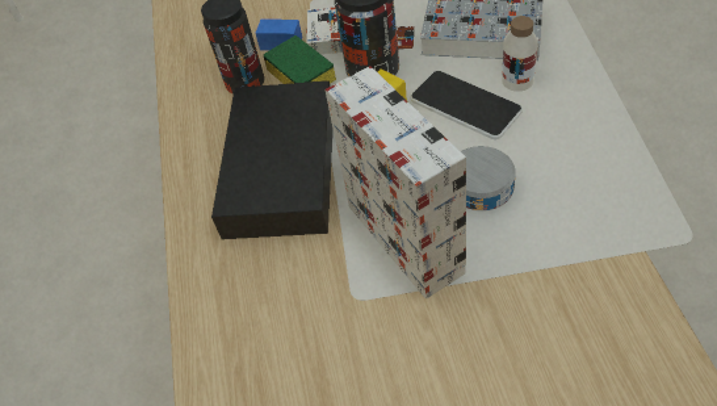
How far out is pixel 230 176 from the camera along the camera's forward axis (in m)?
0.910

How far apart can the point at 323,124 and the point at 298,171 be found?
0.085 meters

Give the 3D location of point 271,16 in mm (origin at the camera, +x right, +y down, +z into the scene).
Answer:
(-148, -316, 1188)

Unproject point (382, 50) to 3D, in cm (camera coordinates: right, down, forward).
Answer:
(3.5, -21.7, 100.1)

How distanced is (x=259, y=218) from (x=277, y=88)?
221 millimetres

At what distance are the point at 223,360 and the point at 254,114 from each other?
341mm

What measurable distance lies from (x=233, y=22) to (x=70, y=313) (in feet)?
3.117

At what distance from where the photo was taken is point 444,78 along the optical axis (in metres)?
1.037

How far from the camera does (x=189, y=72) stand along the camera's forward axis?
112.2cm

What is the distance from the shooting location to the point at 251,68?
3.408 ft

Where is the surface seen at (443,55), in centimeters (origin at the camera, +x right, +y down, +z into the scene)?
(13.0, -22.6, 107.7)

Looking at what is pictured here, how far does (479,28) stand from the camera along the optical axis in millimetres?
1057

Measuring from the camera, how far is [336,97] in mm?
744

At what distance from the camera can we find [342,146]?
0.808 m

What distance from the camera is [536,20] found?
1.053 metres

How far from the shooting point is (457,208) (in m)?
0.730
